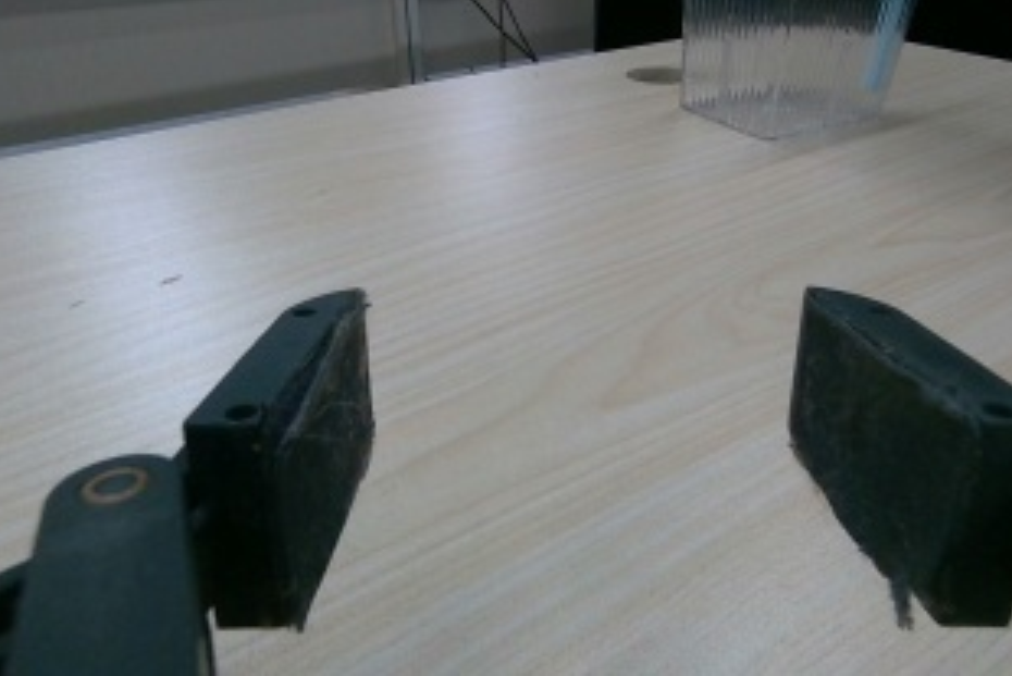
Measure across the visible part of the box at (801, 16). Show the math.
Physical size ≈ 12.3 cm
Opposite edges: (683, 16), (909, 16)
Size in the image = 909 − 683 = 226 px
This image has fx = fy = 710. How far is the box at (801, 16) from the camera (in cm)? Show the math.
Depth = focal length × physical size / size in the image = 710 × 12.3 / 226 = 38.6 cm
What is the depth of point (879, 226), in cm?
30.8
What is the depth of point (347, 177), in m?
0.36
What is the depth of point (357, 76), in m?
1.60
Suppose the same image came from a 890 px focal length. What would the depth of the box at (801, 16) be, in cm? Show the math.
Depth = focal length × physical size / size in the image = 890 × 12.3 / 226 = 48.4 cm
